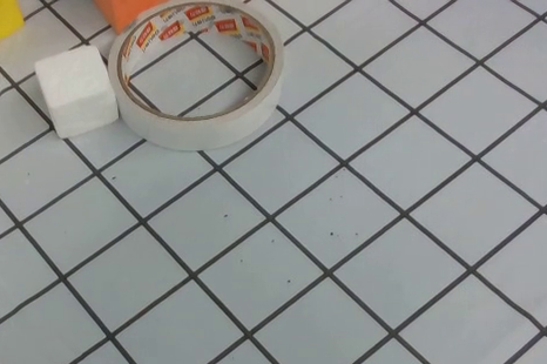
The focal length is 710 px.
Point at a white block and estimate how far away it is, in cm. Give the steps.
Pixel: (73, 76)
Edges: (64, 52), (90, 130)
Apparent span = √((90 − 64)² + (130 − 52)²) = 82 px
Actual span ≈ 4.1 cm
Distance from the camera = focal length × actual span ÷ apparent span = 710 × 4.1 ÷ 82 = 35.5 cm
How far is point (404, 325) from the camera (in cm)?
31.7
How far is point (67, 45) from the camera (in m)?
0.415
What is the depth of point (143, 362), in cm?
31.9
